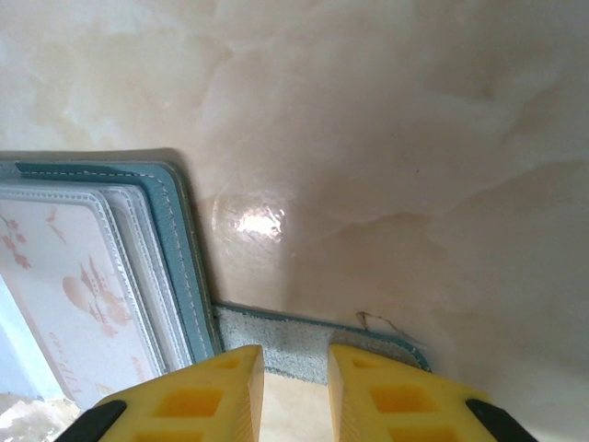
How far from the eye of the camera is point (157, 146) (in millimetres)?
85

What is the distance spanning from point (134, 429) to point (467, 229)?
6.6cm

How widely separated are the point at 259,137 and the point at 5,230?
8.6cm

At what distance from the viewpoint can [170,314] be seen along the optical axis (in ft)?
0.315

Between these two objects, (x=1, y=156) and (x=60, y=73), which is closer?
(x=60, y=73)

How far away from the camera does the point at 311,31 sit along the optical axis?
0.202ft

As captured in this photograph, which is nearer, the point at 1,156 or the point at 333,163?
the point at 333,163

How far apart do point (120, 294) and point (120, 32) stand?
6.3cm

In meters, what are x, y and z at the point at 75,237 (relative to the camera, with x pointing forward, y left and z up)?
(0.092, 0.056, -0.003)

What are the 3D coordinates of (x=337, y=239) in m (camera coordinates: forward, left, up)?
(0.078, -0.009, -0.003)

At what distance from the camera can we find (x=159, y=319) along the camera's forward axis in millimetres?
98

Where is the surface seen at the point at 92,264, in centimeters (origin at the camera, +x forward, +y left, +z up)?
(9.5, 5.3, -1.0)

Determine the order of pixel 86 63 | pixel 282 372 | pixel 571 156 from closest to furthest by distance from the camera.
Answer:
pixel 571 156 → pixel 86 63 → pixel 282 372

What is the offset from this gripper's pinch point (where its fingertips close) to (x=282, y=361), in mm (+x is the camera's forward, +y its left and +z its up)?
(8, 4, -3)

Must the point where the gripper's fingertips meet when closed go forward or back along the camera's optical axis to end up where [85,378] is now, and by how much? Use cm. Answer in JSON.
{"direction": "forward", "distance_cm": 3.5}

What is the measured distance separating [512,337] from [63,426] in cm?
22.8

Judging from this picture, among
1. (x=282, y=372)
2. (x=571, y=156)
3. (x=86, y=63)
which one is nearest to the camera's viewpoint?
(x=571, y=156)

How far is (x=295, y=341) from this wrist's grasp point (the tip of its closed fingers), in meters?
0.005

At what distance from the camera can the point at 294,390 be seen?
106 mm

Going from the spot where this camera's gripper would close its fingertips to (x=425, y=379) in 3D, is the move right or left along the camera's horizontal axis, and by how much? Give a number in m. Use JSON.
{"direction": "right", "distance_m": 0.025}

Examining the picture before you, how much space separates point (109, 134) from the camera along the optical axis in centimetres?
8.9

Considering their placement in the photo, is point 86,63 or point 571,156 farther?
point 86,63

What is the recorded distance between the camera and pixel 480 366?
7.8cm

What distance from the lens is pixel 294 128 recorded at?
0.070 meters

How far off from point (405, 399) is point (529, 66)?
62 mm

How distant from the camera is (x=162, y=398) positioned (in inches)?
2.58

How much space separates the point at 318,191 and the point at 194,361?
0.066 m
